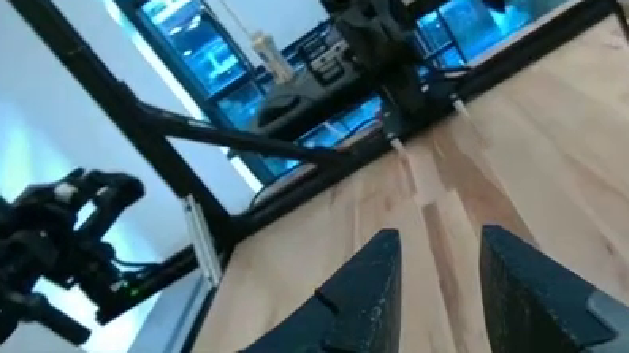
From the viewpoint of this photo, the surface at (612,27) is 63 centimeters away.
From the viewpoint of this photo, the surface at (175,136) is 82 centimeters away.
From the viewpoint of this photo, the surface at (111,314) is 93 centimeters away.
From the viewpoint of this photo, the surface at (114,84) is 78 centimeters away.
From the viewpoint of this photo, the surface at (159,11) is 364 centimeters away.
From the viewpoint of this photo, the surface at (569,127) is 50 centimeters away.
